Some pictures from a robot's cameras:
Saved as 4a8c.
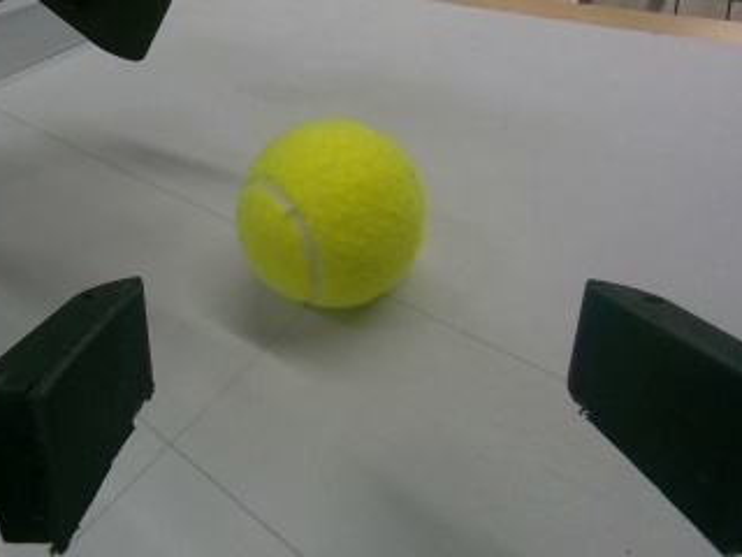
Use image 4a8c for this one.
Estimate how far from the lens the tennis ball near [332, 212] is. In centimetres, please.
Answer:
15.2
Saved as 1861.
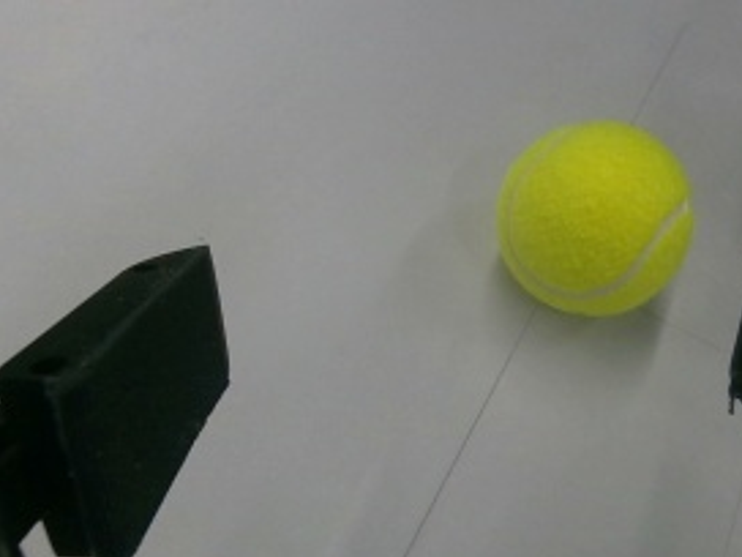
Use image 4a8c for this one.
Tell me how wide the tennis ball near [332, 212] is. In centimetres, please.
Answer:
6.3
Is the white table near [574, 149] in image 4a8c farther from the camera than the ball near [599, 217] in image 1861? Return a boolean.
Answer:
true
